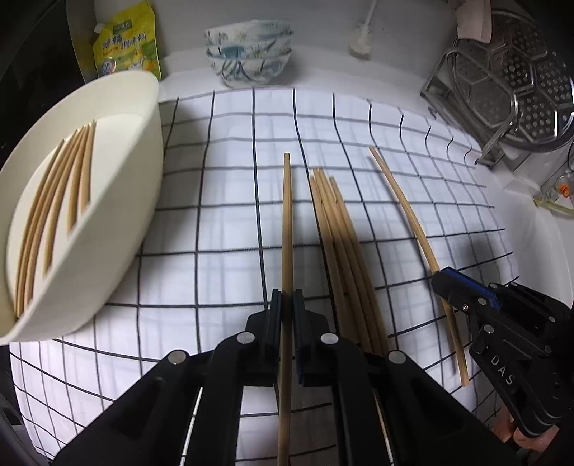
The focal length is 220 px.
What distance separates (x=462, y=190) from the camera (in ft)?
0.733

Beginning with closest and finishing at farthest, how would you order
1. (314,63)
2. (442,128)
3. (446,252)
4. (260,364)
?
1. (260,364)
2. (446,252)
3. (442,128)
4. (314,63)

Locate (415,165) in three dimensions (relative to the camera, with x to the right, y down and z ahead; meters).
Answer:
(0.158, -0.093, 0.225)

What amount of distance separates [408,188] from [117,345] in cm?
30.3

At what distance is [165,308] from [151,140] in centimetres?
11.4

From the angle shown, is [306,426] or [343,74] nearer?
[306,426]

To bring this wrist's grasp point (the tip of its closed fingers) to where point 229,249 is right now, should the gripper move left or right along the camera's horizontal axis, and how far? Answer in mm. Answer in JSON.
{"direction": "left", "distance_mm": 41}

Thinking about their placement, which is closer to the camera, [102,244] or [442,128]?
[102,244]

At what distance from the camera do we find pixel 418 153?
0.777ft

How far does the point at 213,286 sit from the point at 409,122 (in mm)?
296

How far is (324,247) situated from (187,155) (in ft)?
0.500

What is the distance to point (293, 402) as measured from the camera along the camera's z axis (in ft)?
0.380

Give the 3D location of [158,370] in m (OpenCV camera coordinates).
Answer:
(-0.042, 0.043, 0.054)

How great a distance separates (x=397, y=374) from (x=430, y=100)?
0.529 metres

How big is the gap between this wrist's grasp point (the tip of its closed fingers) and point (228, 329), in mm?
44

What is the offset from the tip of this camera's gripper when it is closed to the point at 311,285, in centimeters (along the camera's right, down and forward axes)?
(1.8, -0.3, 2.1)

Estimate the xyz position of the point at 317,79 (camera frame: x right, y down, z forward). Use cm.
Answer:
(5.1, -26.9, 29.2)

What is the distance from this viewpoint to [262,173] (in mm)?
186

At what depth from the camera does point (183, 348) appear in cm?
12.1

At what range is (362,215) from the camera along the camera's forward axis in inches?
7.15

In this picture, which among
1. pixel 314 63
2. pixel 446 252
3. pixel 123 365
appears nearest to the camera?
pixel 123 365

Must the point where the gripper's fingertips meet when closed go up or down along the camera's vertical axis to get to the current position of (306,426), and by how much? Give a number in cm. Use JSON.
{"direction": "down", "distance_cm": 9.0}

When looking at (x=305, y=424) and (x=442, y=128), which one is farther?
(x=442, y=128)

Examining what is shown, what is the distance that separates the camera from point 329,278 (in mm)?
155

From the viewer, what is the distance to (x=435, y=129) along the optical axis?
229 millimetres

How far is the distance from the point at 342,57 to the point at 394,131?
0.690ft

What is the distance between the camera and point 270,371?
0.209 ft
